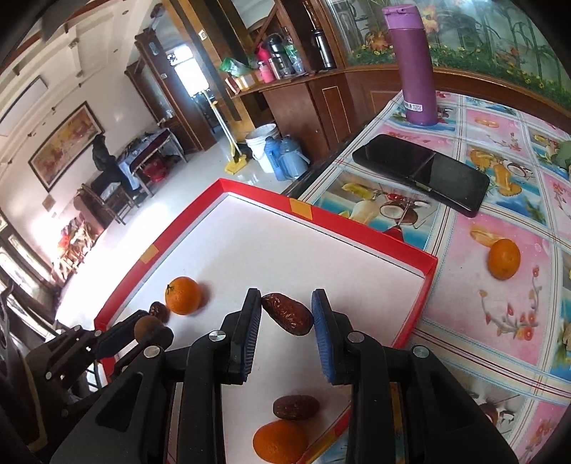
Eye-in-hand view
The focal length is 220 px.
Question: Which way should a virtual pan shift the view, left or right, so that the orange at pixel x=183, y=295 drifts toward the centre?
Answer: Left.

Question: If something were placed exactly halfway between the dark red date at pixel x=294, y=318 and the brown round fruit at pixel x=145, y=324, would it appear to the left of the dark red date?
Answer: Yes.

Question: If a point cloud filter discards everything nearer than a cutoff distance, which of the orange at pixel x=183, y=295 or the dark red date could survive while the other is cut?
Answer: The orange.

Question: If I'm looking into the lens and want the orange at pixel x=183, y=295 moved next to the dark red date, do I move it to my left or right?
Answer: Left.

Question: Switching sharp focus from the orange at pixel x=183, y=295 to the dark red date, should the focus distance move nearer or farther?
Answer: Nearer.

